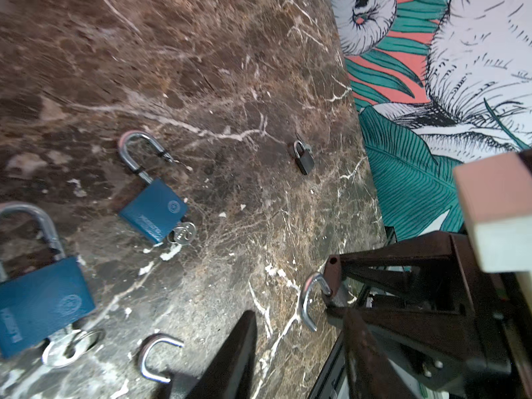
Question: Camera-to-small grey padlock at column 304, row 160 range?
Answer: approx. 355 mm

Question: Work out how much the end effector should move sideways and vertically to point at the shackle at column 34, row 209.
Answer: left by 149 mm; up by 22 mm

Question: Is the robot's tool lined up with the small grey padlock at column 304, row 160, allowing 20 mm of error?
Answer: no

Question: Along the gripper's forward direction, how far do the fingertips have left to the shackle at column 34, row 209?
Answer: approx. 51 mm

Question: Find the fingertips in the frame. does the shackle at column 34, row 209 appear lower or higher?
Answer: higher

